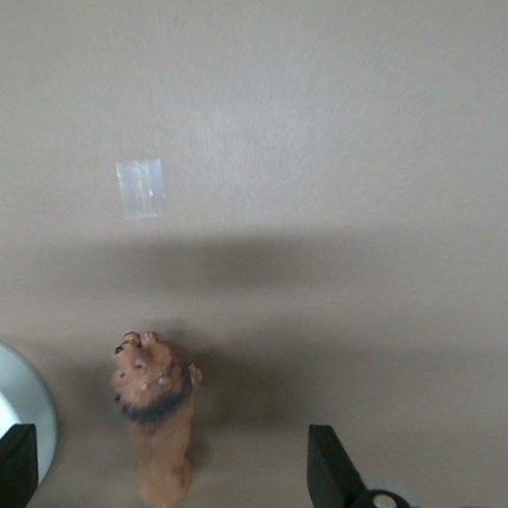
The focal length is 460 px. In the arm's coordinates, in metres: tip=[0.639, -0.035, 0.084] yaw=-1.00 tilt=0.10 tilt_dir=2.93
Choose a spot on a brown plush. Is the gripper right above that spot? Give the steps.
Brown plush: at (153, 383)
Going straight down, the gripper lands at: (184, 393)
Error right in the image: about -0.011 m
Error up in the image: about 0.009 m
Image right, in the arm's axes = (cos(yaw), sin(yaw)) = (cos(-1.00), sin(-1.00)) = (0.540, -0.841)
Image up, in the arm's axes = (-sin(yaw), cos(yaw)) = (0.841, 0.540)
Move = error right * image right + error up * image up = -0.011 * (0.540, -0.841) + 0.009 * (0.841, 0.540) = (0.002, 0.014) m
Goal = tip + move = (0.639, -0.035) + (0.002, 0.014) = (0.641, -0.021) m
Distance to move = sqrt(0.002^2 + 0.014^2) = 0.014 m
Lined up (within 0.02 m)? 0.014 < 0.02, so yes
